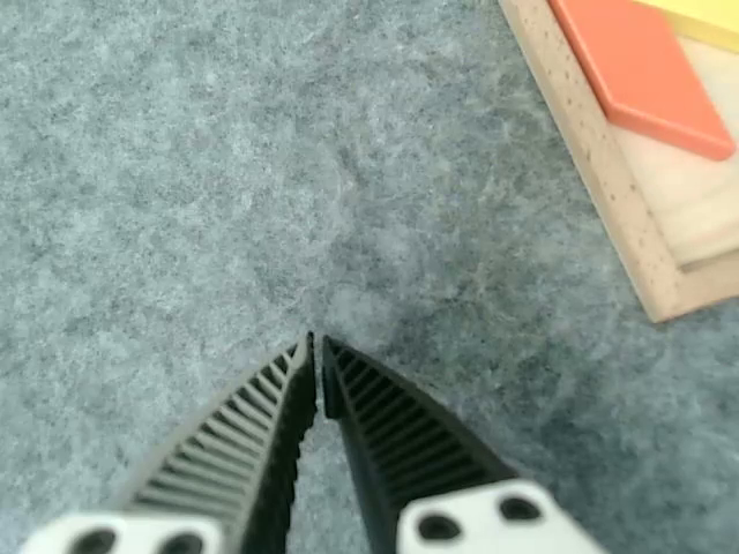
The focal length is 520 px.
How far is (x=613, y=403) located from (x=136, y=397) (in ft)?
0.40

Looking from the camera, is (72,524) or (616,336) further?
(616,336)

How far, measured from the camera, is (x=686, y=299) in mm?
123

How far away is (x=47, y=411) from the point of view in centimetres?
14.1

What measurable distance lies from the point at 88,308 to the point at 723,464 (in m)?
0.17

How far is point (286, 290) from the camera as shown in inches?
5.58

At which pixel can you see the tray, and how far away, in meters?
(601, 173), 0.134 meters

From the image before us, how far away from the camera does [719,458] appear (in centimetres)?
12.3

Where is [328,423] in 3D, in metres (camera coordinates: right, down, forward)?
(-0.007, 0.038, 0.132)

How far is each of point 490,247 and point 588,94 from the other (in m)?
0.05

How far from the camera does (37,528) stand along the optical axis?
13.4 centimetres

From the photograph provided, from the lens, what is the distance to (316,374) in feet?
0.44

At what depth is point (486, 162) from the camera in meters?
0.14

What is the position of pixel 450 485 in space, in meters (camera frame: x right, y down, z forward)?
(0.014, 0.033, 0.081)

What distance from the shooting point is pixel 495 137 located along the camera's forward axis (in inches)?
5.64

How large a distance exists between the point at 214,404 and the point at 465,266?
72mm
